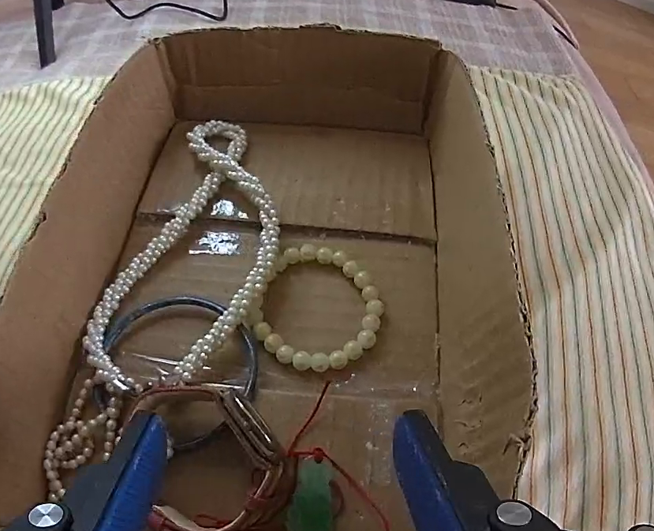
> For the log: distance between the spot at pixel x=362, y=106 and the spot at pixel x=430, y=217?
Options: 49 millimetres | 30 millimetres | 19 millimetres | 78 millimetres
78 millimetres
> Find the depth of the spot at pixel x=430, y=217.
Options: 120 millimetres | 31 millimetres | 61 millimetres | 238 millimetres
238 millimetres
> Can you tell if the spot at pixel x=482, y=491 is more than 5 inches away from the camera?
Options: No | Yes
No
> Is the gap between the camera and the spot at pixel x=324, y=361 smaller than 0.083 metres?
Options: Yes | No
No
